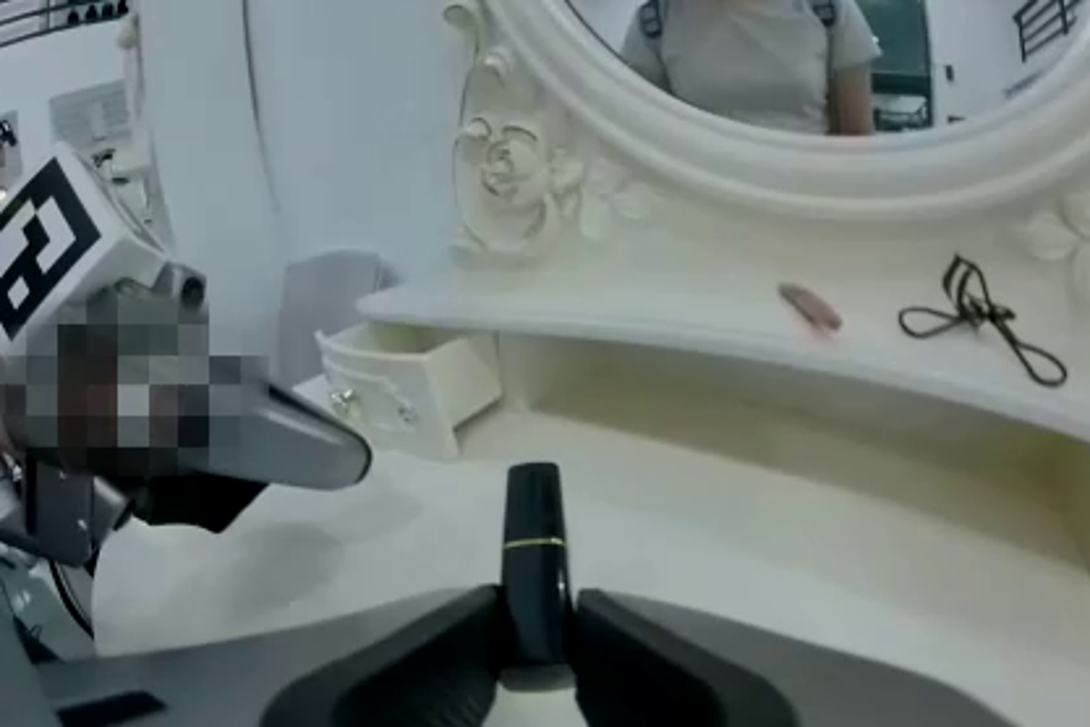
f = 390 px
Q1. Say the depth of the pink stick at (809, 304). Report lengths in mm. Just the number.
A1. 177

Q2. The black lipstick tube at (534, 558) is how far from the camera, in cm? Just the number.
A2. 11.3

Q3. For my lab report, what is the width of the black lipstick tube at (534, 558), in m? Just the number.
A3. 0.020

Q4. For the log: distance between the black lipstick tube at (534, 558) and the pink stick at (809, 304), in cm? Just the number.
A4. 17.9

